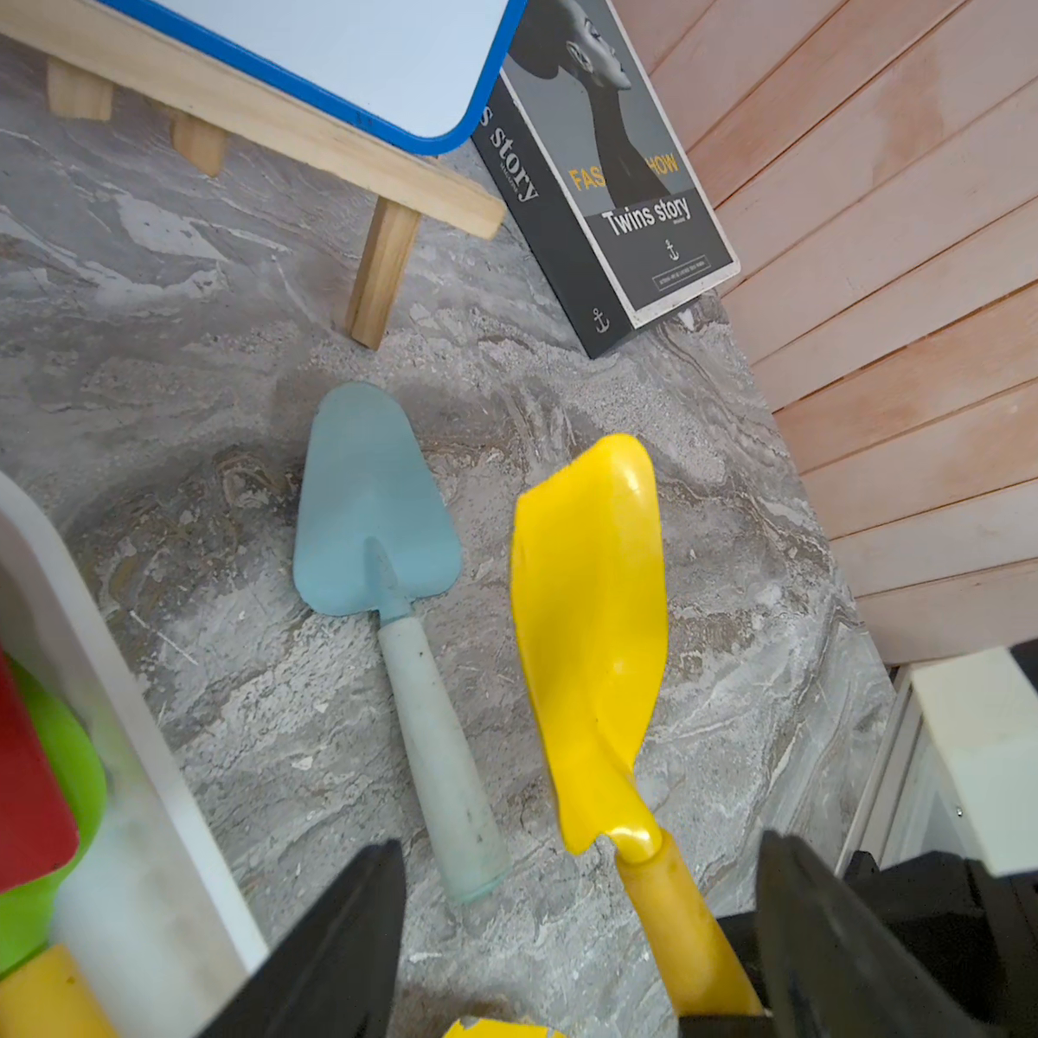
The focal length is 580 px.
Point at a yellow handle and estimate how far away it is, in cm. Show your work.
Position in the image: (702, 975)
Opposite edges: (654, 954), (716, 922)
Size in pixels = √((716 - 654)² + (954 - 922)²) = 70 px
Real size ≈ 1.9 cm
Depth = focal length × real size / size in pixels = 580 × 1.9 / 70 = 15.7 cm
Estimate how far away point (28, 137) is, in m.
0.20
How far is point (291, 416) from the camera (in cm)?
24.2
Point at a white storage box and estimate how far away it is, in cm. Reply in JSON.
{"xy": [155, 924], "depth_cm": 17.4}
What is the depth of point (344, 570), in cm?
23.4
